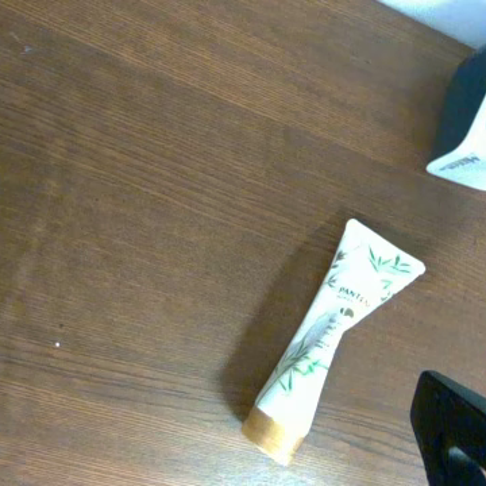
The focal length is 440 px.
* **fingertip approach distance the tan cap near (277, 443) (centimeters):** 17.5
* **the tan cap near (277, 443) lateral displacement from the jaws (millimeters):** right: 63
